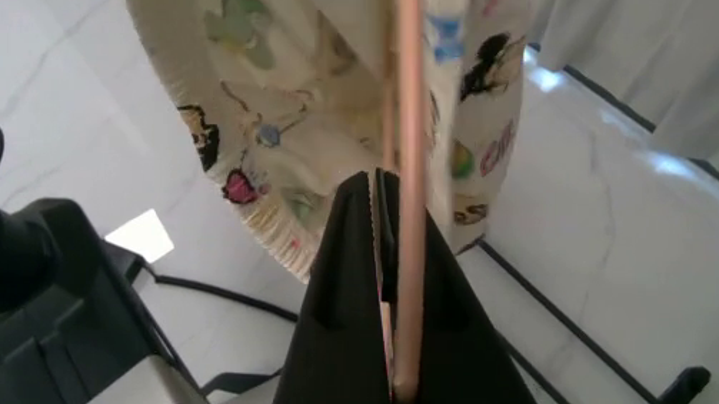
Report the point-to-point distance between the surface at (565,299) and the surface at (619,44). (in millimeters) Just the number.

719

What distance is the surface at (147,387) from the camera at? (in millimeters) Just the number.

374

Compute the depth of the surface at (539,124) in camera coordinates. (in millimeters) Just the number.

1374

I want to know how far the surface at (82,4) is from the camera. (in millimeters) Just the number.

1710

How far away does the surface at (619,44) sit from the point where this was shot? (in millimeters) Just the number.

1292

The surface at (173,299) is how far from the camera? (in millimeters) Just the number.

1155

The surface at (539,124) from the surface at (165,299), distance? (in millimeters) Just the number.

1146

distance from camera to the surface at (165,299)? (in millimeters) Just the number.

1153

